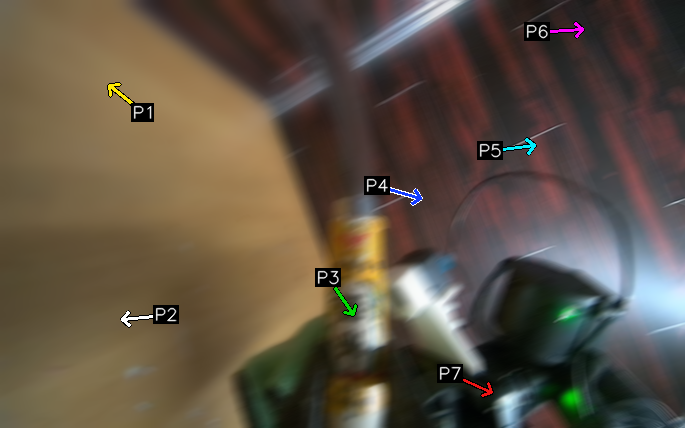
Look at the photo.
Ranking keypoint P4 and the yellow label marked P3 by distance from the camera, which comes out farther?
keypoint P4
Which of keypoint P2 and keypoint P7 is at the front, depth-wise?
keypoint P7
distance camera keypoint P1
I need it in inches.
approx. 9.6 inches
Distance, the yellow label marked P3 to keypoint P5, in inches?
approx. 25.5 inches
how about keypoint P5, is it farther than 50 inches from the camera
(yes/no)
no
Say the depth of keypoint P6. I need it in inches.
approx. 20.1 inches
